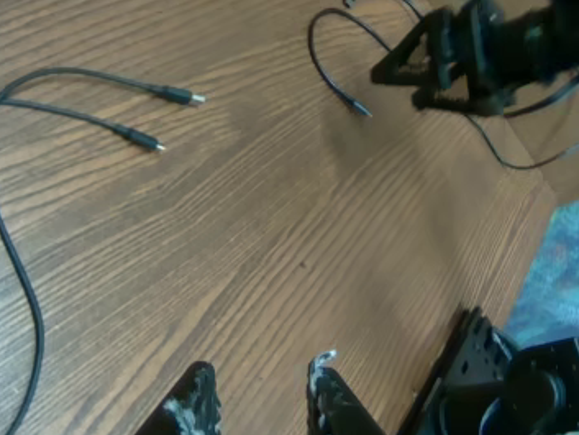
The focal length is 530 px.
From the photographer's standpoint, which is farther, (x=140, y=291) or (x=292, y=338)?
(x=292, y=338)

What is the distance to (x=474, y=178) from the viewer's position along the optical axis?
2.469 feet

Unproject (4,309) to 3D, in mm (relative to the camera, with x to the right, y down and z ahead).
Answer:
(-173, 56, 316)

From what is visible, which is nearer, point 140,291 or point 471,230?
point 140,291

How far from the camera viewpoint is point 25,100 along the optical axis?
14.48 inches

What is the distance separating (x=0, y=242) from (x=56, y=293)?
0.047 meters

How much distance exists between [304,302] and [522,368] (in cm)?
17.8

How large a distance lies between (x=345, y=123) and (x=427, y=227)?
6.15 inches

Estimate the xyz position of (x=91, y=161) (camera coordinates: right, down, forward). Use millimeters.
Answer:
(-146, -41, 387)

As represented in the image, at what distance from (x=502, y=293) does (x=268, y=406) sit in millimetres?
402

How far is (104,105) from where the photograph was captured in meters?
0.411

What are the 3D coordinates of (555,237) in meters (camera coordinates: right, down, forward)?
(0.475, 0.035, 0.970)

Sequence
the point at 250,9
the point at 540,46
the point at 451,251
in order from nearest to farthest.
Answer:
the point at 540,46
the point at 250,9
the point at 451,251

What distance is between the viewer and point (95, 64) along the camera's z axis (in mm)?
419

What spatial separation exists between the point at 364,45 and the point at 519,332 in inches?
28.39

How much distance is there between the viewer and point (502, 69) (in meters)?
0.461

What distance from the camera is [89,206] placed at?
374mm

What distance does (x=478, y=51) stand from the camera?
0.447 metres

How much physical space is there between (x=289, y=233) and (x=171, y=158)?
128 millimetres

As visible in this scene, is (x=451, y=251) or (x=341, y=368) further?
(x=451, y=251)

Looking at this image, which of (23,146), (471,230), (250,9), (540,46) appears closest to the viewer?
(23,146)

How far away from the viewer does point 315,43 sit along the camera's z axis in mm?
625

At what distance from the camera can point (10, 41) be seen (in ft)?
1.244
